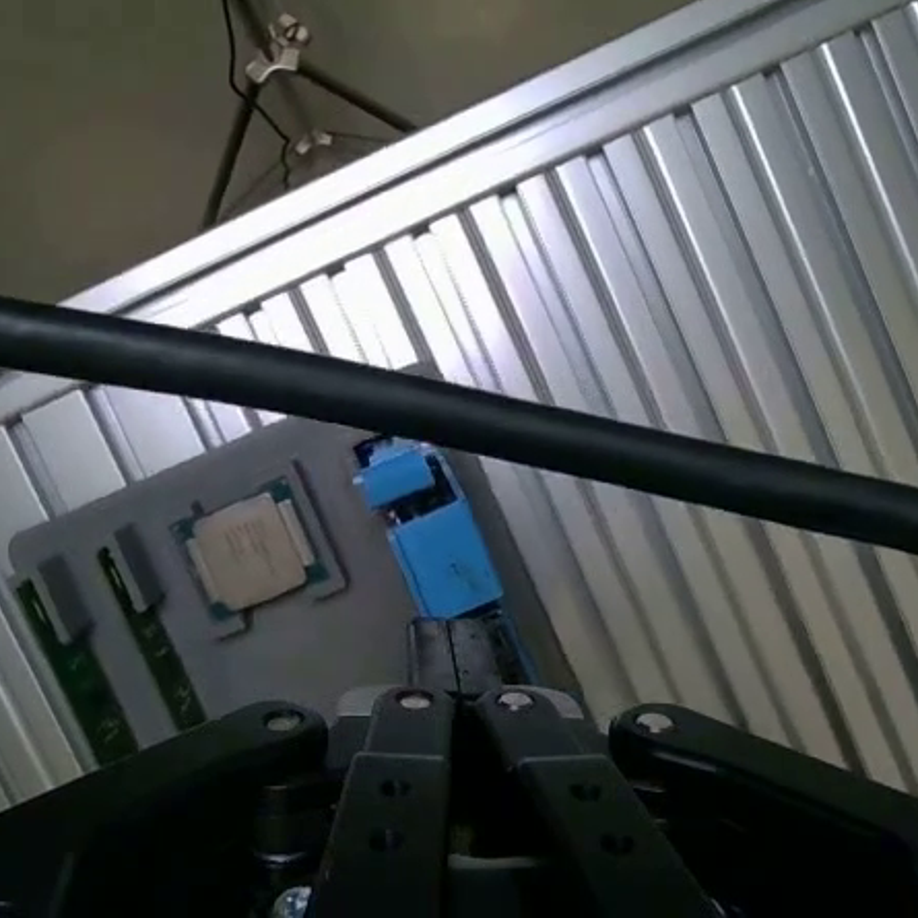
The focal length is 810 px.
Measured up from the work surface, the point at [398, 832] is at 11 in.
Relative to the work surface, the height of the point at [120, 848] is 11 in.
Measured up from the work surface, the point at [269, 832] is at 10 in.
